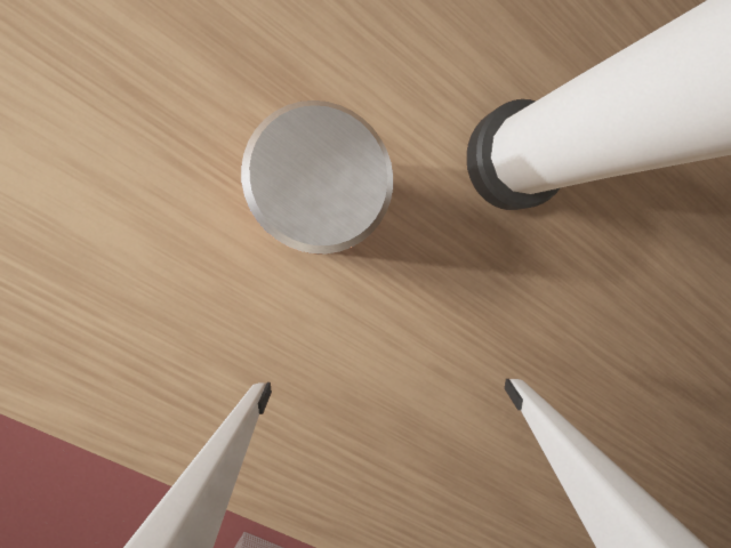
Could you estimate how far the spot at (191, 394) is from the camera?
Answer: The depth is 10.3 inches.
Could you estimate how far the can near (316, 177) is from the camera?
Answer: The depth is 6.3 inches.
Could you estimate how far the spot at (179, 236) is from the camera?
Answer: The depth is 9.9 inches.
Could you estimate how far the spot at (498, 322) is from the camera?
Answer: The depth is 12.2 inches.
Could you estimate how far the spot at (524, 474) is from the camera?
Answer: The depth is 13.0 inches.
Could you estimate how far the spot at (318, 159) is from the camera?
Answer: The depth is 6.3 inches.
